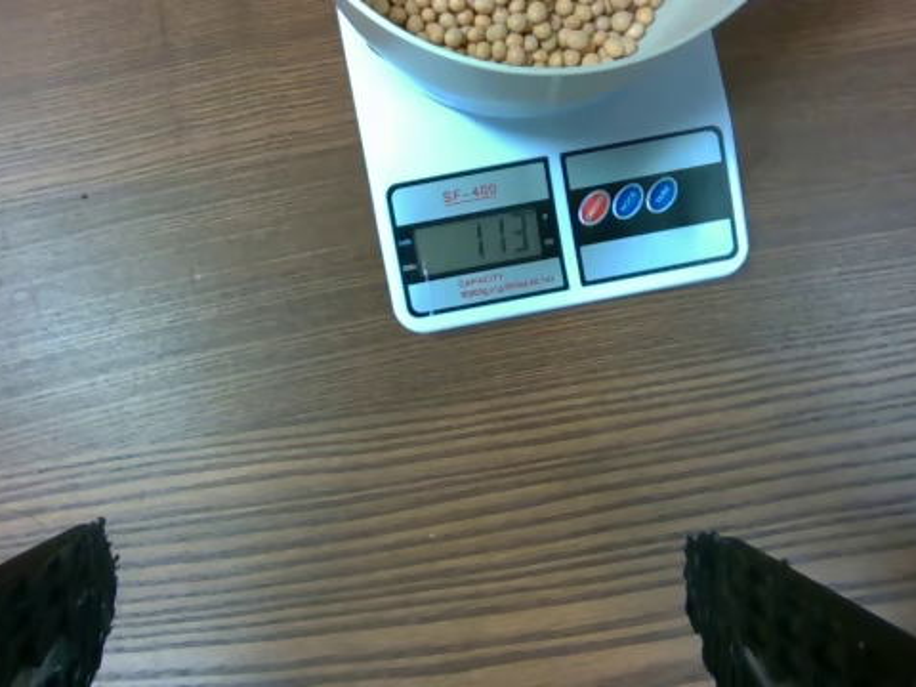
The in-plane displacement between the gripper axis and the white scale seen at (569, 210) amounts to 2.5 in to the right and 0.4 in up.
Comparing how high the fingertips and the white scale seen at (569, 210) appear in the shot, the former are lower.
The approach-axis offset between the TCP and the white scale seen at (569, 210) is 7.3 in.
